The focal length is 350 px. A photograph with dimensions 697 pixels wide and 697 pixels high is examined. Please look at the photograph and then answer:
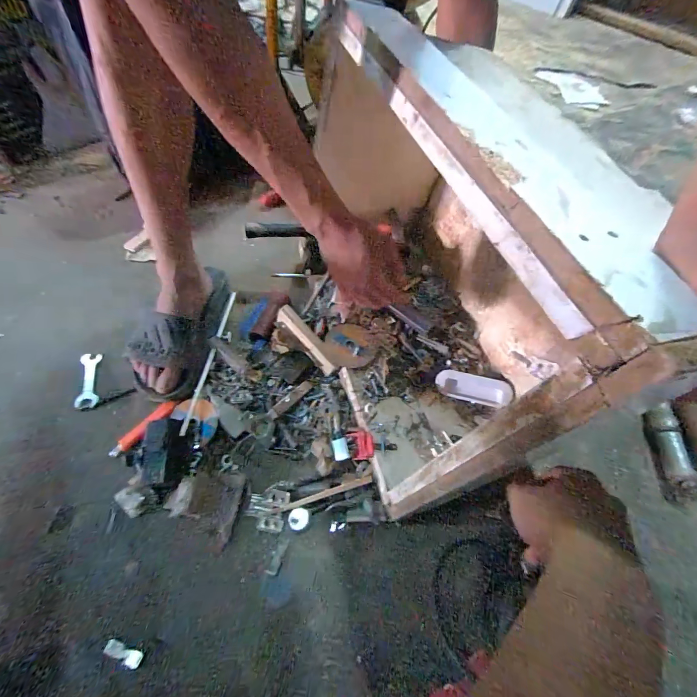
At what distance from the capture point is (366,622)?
411 millimetres

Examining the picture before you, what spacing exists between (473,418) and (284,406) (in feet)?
0.948

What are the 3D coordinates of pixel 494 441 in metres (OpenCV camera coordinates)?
(0.108, 0.069, 0.259)

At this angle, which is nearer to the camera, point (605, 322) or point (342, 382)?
point (605, 322)

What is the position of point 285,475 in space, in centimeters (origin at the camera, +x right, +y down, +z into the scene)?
(-8.8, 17.8, 48.7)

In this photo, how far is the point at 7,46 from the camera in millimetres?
679

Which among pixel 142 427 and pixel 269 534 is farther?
pixel 142 427

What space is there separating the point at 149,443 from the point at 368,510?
310mm

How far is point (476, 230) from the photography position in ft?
1.847

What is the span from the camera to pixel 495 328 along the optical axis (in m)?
0.548

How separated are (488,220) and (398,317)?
350 mm

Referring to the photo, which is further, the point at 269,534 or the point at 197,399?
the point at 197,399

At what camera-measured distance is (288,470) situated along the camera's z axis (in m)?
0.490

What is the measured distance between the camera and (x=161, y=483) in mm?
461

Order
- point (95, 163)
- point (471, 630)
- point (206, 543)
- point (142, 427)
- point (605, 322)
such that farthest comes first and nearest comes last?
point (95, 163) → point (142, 427) → point (206, 543) → point (471, 630) → point (605, 322)

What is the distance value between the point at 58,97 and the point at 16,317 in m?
0.510

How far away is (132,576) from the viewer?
41.4 centimetres

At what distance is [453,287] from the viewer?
62.1 cm

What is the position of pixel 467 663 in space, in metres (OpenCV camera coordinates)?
(0.131, 0.346, 0.383)

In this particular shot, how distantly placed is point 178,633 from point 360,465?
10.78 inches

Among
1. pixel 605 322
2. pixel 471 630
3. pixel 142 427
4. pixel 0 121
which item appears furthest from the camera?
pixel 0 121

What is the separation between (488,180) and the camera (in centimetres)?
23.7

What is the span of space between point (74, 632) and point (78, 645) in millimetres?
18
